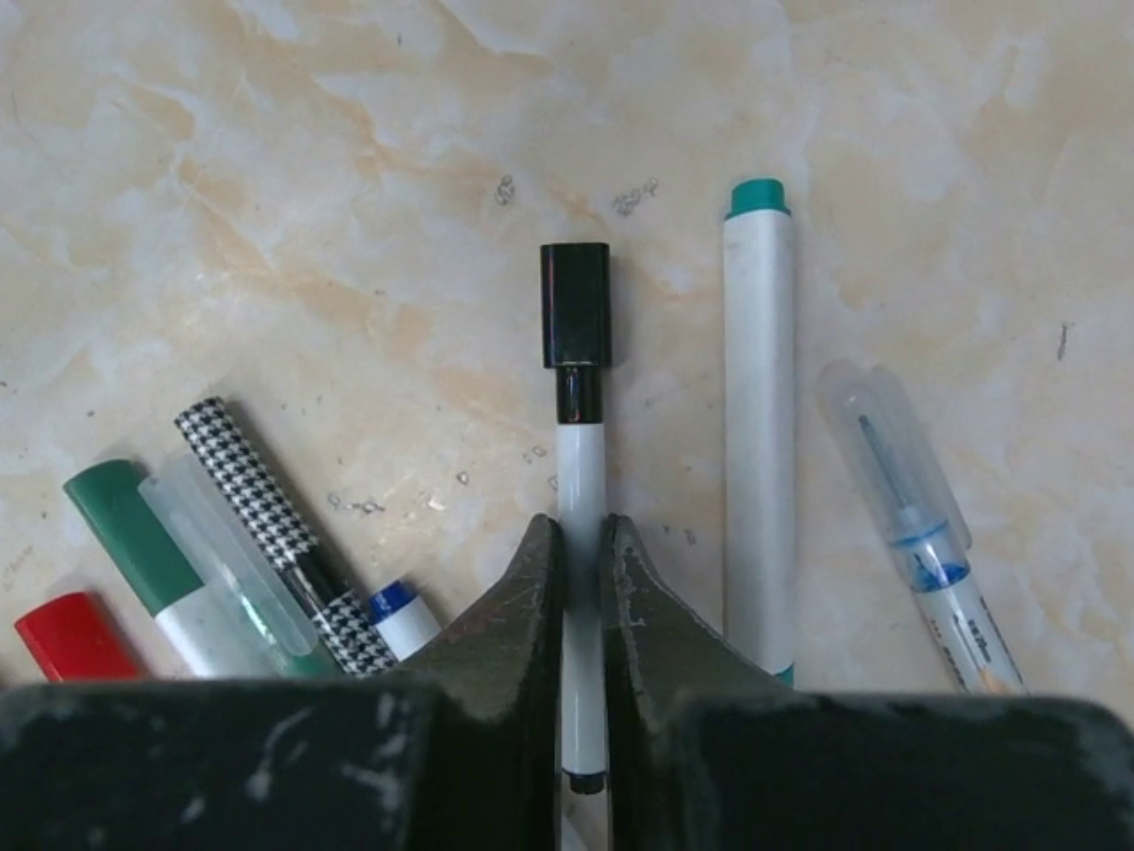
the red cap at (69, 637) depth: 14.5 cm
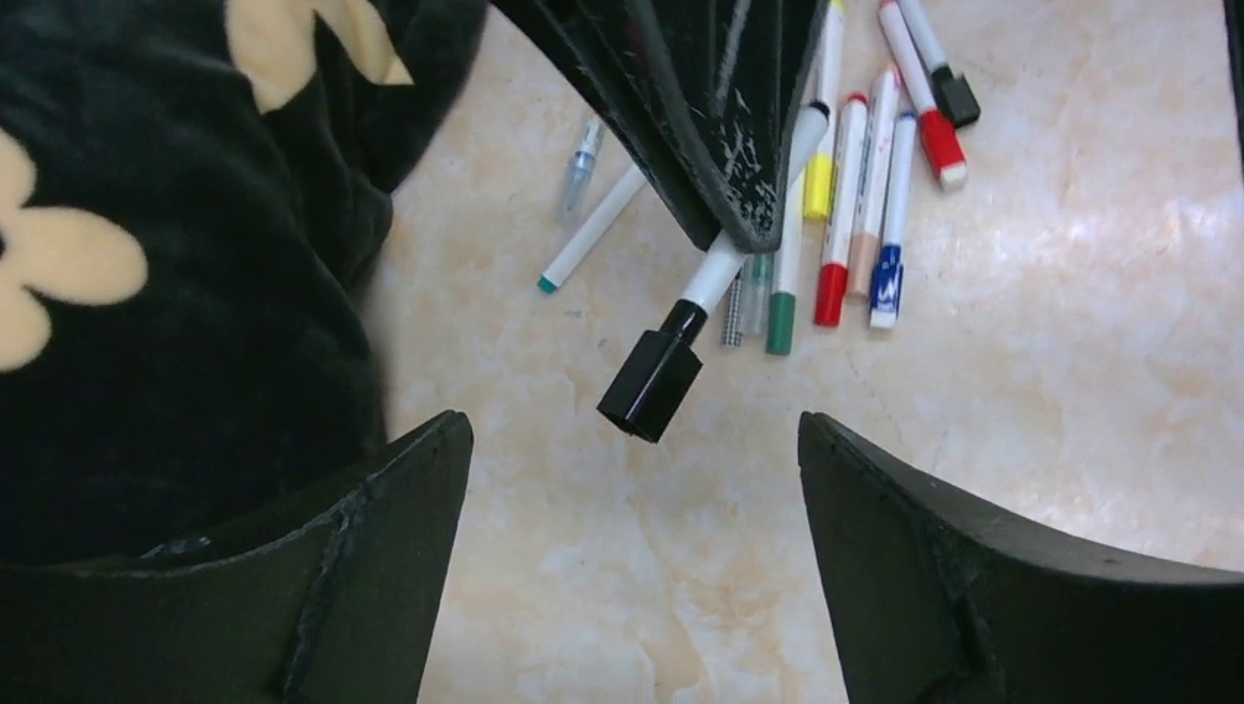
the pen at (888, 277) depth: 29.9 cm
